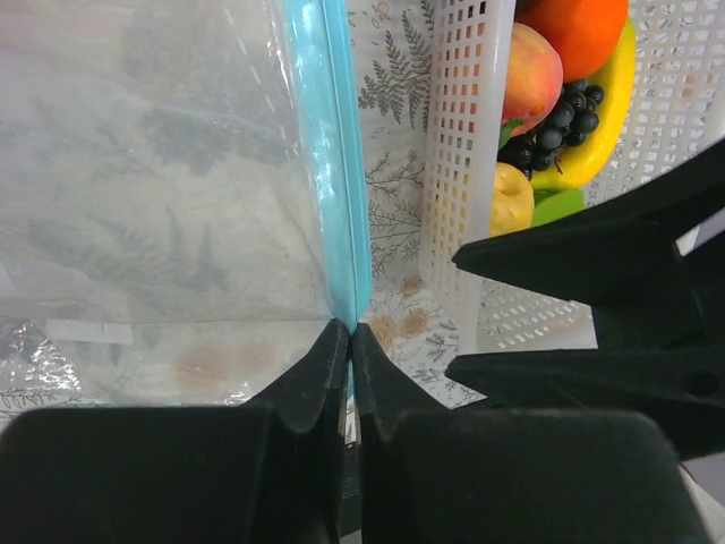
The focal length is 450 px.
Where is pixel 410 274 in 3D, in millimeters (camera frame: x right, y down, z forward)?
(49, -1, 385)

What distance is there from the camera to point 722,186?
161 millimetres

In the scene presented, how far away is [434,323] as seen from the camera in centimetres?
42.0

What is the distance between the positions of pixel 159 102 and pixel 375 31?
14.8cm

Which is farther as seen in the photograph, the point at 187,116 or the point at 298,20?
the point at 187,116

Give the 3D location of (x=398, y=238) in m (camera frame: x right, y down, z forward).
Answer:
(0.036, -0.031, 0.365)

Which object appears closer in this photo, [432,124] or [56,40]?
[56,40]

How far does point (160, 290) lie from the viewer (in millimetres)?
286

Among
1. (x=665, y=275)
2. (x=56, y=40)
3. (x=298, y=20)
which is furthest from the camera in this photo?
(x=56, y=40)

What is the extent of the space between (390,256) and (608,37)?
0.214 meters

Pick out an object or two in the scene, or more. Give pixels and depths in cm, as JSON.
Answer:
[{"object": "basket", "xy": [460, 169], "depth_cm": 27.8}, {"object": "yellow banana", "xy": [608, 108], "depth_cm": 37.4}]

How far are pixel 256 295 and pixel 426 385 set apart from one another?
0.213 m

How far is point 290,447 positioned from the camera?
4.1cm

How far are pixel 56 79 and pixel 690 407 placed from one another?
31.1cm

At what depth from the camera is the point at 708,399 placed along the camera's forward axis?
5.08 inches

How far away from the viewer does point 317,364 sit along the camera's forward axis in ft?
0.330

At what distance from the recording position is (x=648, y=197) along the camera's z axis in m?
0.177

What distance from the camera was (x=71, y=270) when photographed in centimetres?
25.7
